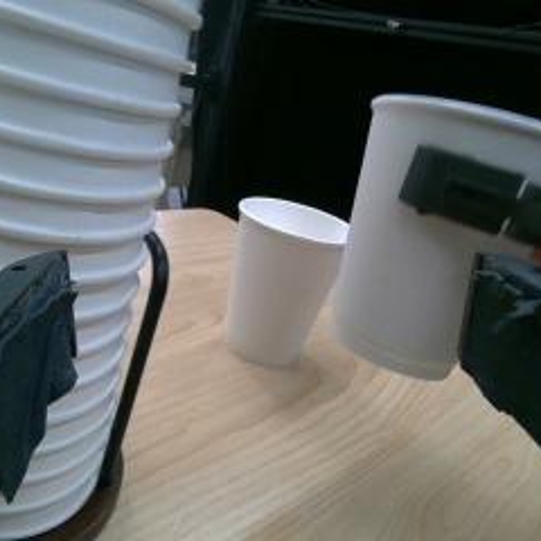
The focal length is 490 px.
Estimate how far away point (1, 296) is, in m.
0.080
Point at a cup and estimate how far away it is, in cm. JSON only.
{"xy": [289, 246], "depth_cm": 32.4}
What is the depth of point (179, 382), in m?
0.330
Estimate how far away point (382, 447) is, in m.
0.313
